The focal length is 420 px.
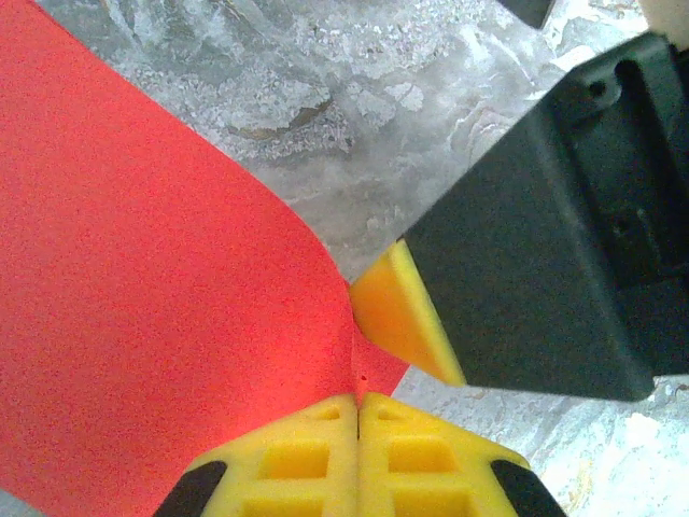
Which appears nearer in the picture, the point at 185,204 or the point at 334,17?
the point at 185,204

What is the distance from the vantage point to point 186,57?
0.437 ft

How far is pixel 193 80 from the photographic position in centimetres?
13.3

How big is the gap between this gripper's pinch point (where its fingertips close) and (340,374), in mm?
42

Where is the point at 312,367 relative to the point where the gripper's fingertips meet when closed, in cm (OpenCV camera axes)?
(-1.3, -0.1, 4.0)

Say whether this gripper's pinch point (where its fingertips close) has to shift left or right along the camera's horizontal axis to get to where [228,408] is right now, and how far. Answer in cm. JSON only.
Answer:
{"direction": "left", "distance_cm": 3.7}

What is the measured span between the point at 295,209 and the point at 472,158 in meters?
0.08

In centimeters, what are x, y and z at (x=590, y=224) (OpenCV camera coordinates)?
(4.6, -0.7, 7.9)

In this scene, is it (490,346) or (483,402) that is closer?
(490,346)

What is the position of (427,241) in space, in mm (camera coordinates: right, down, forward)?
(16, -4, 87)

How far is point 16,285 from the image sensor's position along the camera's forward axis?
10.7 cm

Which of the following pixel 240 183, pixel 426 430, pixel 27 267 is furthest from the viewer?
pixel 240 183

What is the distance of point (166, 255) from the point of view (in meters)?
0.12

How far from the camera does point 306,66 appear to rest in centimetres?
15.0

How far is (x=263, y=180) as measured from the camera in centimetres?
13.9

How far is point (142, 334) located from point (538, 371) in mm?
101

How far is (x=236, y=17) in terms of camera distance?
141 mm

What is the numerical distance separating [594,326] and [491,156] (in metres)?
0.04

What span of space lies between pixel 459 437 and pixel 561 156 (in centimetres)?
5.3

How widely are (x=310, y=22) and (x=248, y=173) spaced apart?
0.06 meters

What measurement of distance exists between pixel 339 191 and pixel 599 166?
3.41 inches

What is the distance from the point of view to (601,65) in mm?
76

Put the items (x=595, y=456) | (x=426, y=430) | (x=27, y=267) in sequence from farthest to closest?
(x=595, y=456)
(x=27, y=267)
(x=426, y=430)

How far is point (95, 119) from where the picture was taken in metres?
0.12

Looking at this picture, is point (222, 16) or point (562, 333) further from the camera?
point (222, 16)

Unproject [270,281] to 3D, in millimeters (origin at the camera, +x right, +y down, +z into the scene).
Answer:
(-25, 7, 133)

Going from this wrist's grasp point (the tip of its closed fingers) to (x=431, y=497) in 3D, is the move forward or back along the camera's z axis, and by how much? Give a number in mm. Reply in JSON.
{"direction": "back", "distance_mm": 35}
